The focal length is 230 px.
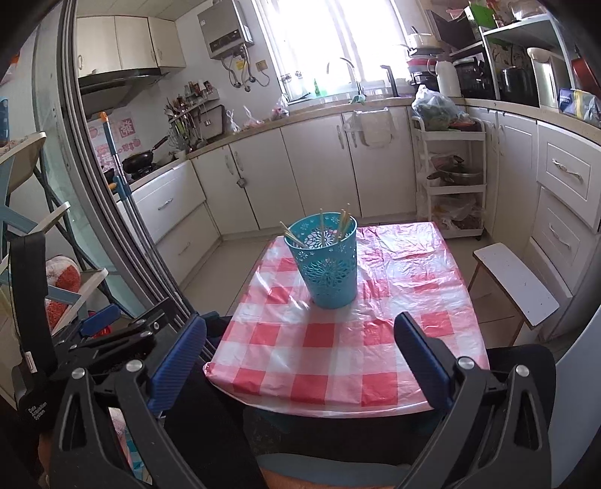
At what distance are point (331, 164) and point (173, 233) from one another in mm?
1069

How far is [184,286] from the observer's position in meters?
1.421

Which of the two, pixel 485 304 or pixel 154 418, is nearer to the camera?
pixel 154 418

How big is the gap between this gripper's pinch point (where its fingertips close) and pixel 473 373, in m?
0.095

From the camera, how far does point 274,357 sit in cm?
38.5

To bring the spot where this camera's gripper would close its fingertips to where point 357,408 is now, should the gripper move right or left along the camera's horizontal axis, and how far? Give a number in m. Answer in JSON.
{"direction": "right", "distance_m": 0.082}

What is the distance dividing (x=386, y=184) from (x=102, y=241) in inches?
53.56

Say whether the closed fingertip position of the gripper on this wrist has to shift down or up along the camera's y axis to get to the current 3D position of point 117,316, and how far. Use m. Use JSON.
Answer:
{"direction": "down", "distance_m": 0.034}

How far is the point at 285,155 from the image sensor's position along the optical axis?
1.315 meters

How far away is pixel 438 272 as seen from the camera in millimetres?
440

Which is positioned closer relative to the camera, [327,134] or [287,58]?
[327,134]

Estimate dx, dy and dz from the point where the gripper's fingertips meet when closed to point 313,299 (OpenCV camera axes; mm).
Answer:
(27, 59, 335)

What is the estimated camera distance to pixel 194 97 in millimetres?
1521

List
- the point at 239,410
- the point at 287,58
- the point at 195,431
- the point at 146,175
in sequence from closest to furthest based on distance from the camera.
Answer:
the point at 195,431 → the point at 239,410 → the point at 146,175 → the point at 287,58

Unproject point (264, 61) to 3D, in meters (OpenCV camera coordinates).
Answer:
(-0.283, -1.514, 1.363)

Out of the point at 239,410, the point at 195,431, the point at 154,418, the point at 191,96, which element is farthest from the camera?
the point at 191,96

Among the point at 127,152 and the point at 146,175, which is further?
the point at 127,152

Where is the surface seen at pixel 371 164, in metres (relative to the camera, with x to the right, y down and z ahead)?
(0.409, -0.500, 1.213)

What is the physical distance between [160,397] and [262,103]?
6.520 ft

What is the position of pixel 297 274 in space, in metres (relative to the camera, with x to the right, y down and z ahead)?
(-0.006, 0.056, 0.573)

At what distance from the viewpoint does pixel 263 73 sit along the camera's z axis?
1.428 m

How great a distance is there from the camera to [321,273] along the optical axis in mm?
396

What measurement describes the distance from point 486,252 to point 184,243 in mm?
1648

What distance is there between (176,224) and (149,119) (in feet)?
4.056

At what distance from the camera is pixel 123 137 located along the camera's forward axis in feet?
4.340

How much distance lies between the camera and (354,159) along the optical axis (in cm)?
122.3

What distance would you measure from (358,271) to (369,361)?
0.776ft
